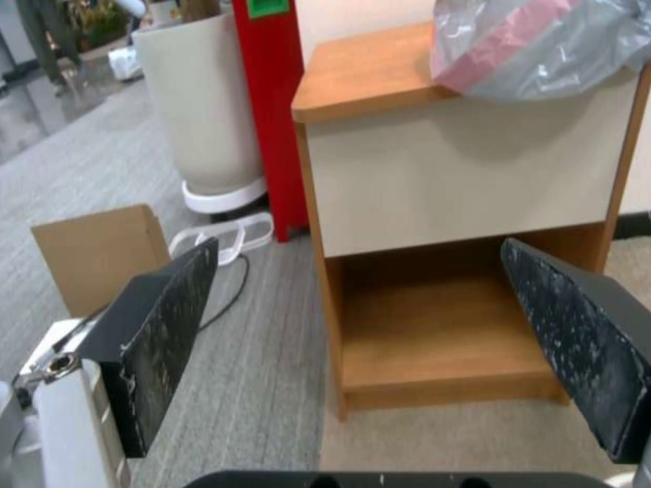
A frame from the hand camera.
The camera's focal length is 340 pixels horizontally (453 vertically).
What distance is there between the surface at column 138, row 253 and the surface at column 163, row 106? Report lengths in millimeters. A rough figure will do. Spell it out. three hundred forty-eight millimetres
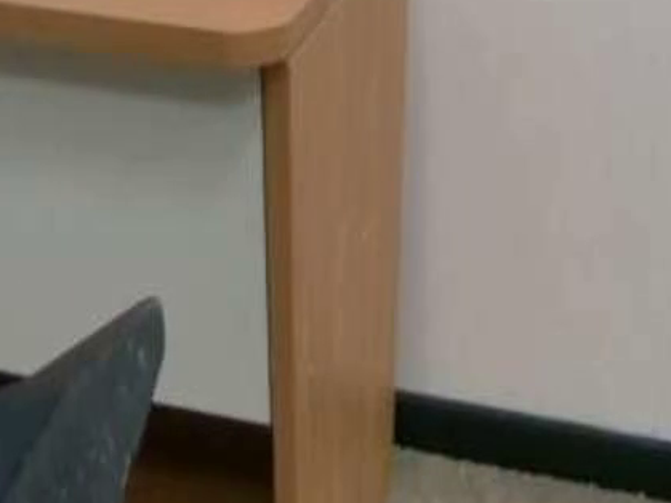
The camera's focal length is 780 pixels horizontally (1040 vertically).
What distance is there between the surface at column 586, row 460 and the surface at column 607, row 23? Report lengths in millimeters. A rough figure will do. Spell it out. three hundred sixty-three millimetres
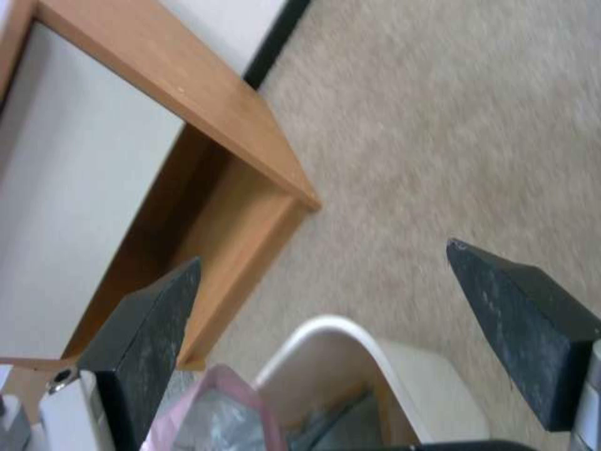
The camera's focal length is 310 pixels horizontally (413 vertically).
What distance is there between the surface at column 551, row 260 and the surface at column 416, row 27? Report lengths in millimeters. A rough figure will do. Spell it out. three hundred seventy-five millimetres
